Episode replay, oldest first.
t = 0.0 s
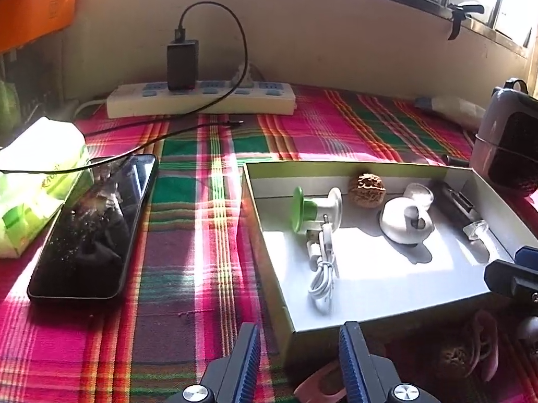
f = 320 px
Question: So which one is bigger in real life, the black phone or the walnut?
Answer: black phone

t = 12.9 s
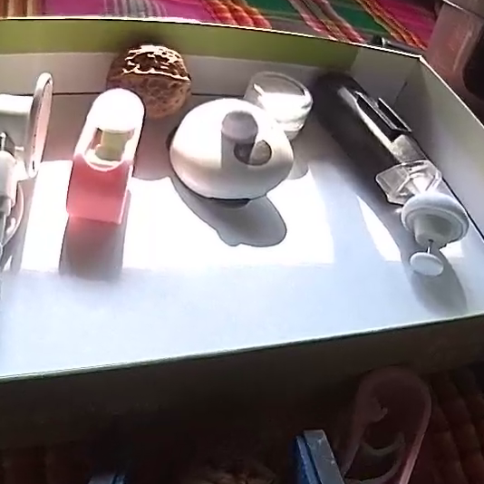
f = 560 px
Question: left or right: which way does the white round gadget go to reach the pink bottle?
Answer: left

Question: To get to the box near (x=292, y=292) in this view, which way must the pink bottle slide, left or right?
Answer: right

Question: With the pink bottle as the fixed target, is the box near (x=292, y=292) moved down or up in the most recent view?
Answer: up

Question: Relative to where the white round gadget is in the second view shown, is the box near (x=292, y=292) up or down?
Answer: down

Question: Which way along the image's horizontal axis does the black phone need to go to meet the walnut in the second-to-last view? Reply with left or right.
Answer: right

